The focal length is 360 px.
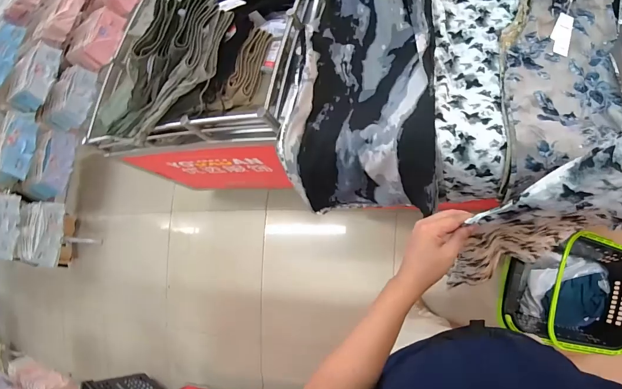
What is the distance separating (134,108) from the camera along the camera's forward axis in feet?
2.91

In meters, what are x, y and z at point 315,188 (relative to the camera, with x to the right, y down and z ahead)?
(0.010, -0.014, 0.808)

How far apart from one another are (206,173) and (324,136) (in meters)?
0.71

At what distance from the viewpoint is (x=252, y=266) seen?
172.4 centimetres

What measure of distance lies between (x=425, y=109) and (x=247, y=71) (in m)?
0.47

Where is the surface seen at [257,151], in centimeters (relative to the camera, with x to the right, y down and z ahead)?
(-17.8, -14.0, 117.0)

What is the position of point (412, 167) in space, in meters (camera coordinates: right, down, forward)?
(0.194, -0.053, 0.681)

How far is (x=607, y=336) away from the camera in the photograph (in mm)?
885

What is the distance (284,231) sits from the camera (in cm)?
171.6

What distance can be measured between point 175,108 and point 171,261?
1193 millimetres

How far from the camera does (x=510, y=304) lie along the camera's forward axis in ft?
3.04

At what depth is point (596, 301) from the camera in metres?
1.03

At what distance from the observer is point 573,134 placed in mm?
580

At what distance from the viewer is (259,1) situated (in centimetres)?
102.4

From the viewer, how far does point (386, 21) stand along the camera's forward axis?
31.62 inches

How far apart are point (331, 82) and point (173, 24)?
1.354 feet
